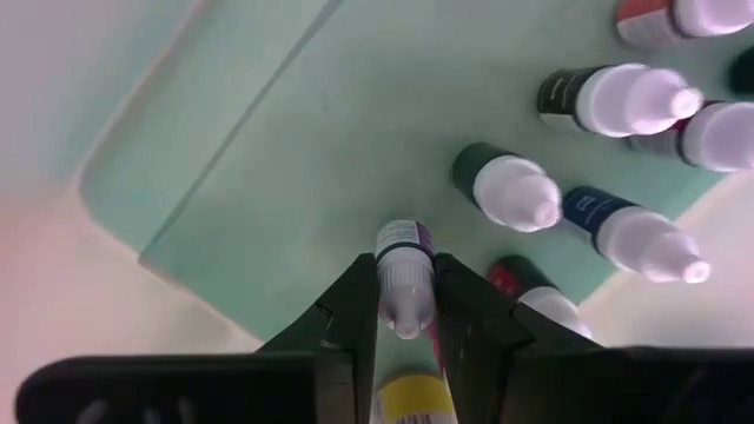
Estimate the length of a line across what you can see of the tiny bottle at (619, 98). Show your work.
Real size ≈ 1.7 cm
Endpoints: (616, 66), (623, 137)
Size in pixels = √((623 - 616)² + (137 - 66)²) = 71 px
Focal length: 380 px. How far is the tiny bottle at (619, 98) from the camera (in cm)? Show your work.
Depth = focal length · real size / size in pixels = 380 · 1.7 / 71 = 9.1 cm
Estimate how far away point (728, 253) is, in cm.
14.3
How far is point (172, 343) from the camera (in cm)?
14.7
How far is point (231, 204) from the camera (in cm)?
13.1
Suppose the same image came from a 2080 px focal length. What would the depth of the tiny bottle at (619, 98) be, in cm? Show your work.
Depth = focal length · real size / size in pixels = 2080 · 1.7 / 71 = 49.8 cm
